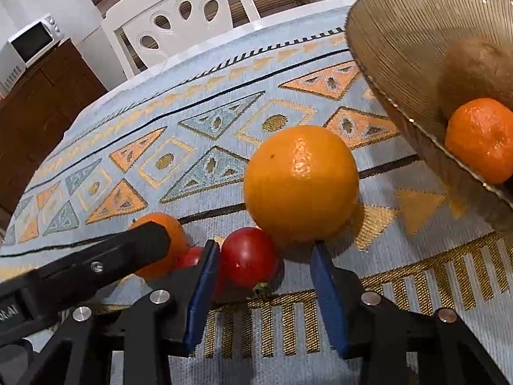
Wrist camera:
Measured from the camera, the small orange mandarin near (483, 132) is 81 millimeters away.
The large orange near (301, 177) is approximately 52 millimeters in width.
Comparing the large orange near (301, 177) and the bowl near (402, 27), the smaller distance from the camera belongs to the large orange.
